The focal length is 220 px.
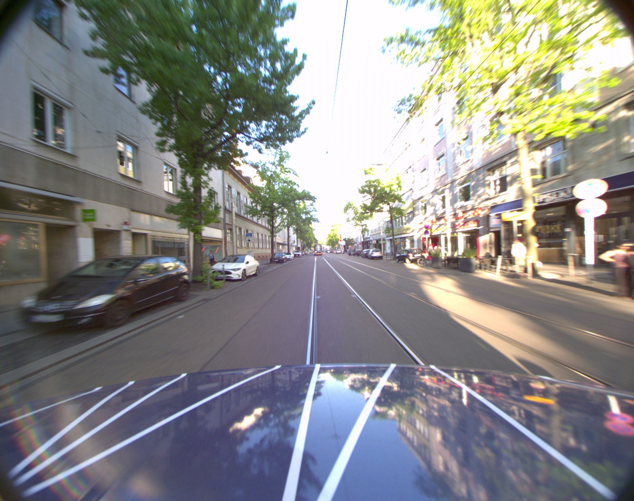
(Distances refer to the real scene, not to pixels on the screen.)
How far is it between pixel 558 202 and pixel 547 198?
23.4 inches

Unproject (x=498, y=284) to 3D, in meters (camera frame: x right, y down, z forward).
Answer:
(7.60, 1.33, 9.37)

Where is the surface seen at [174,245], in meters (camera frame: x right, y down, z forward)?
(-10.91, -0.59, 16.84)

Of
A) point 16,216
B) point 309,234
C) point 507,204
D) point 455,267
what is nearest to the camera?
point 16,216

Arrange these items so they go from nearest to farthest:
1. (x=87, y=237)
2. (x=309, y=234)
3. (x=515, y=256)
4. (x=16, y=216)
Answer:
1. (x=16, y=216)
2. (x=87, y=237)
3. (x=515, y=256)
4. (x=309, y=234)

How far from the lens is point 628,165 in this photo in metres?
9.53

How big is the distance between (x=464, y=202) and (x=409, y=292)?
17473 millimetres

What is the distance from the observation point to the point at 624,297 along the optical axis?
5.96 meters

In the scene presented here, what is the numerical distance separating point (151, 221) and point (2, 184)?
6.23 meters

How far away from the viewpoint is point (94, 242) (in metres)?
10.7

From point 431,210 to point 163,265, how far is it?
26762mm

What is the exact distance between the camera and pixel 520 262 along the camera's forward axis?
13.2 m

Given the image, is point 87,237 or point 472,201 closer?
point 87,237

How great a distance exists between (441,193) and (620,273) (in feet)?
65.7

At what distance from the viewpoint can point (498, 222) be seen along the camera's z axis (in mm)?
15366

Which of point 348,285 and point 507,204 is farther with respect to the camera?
point 507,204

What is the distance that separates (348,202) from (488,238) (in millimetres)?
27268

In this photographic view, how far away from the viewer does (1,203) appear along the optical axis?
884 cm

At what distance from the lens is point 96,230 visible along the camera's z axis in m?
9.66

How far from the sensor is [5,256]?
6.84m

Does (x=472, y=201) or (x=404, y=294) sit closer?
(x=404, y=294)

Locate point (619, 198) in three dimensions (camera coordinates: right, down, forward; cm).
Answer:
(1354, -246, 1000)

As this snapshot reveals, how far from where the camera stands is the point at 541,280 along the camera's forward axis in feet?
31.5
